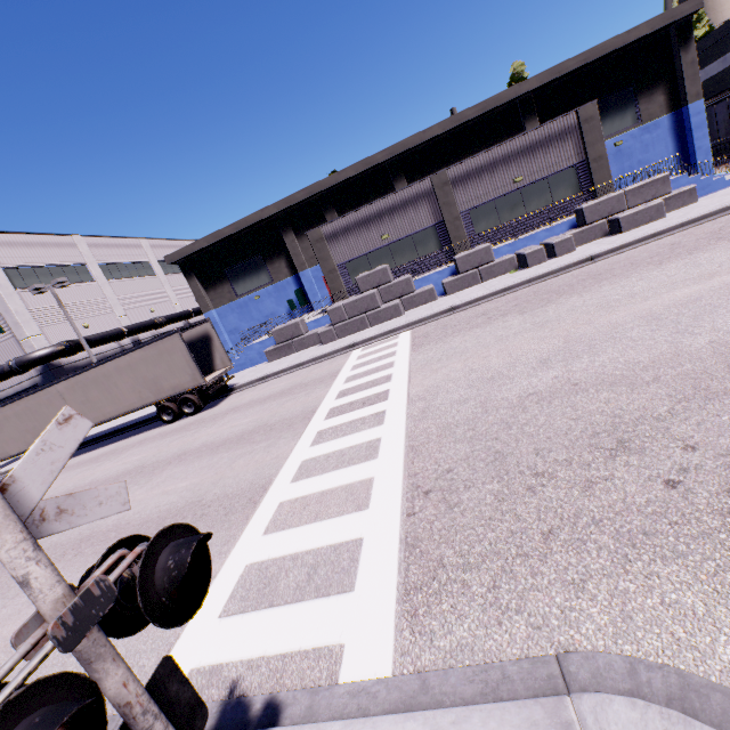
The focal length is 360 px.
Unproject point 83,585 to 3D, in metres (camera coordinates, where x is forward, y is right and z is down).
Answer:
(1.48, -1.14, 0.89)

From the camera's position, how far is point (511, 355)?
9.04 metres

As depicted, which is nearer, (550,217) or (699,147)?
(550,217)

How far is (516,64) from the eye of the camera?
151 feet

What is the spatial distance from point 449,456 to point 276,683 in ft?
12.0

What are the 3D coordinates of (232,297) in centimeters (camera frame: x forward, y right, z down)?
(3344, -1217, -622)

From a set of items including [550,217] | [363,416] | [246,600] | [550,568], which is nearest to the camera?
[550,568]

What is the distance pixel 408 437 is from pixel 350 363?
8.30 metres

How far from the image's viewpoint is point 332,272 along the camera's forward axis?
76.1ft

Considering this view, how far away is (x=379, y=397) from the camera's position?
9891 millimetres

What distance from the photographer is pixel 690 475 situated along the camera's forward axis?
3875mm

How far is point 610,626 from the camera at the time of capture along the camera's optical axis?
2.87 meters

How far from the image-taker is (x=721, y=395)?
4832mm

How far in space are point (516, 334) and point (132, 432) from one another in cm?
1986

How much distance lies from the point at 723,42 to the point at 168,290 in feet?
193

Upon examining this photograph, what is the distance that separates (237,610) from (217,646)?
1.40ft

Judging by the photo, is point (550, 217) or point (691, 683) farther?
point (550, 217)

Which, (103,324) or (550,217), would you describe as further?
(103,324)

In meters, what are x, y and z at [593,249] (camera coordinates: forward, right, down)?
(16.50, 10.34, -5.23)

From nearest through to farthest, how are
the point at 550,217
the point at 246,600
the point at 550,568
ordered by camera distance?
the point at 550,568, the point at 246,600, the point at 550,217

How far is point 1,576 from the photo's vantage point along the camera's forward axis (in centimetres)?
842

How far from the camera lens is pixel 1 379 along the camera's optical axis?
82.2 feet

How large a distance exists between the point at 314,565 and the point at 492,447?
3.12m
